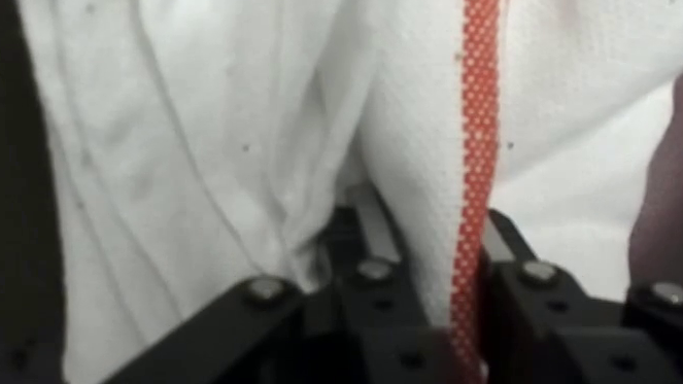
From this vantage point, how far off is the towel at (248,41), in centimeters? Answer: About 14.3 centimeters from the camera.
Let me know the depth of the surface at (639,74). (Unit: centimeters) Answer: Close to 14.8 centimeters.
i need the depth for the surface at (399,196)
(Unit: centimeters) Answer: Close to 13.8 centimeters.
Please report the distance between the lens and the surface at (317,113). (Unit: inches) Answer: Its depth is about 5.6 inches.
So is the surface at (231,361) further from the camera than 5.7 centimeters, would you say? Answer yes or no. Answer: Yes.
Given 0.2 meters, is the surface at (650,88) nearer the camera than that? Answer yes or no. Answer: Yes.
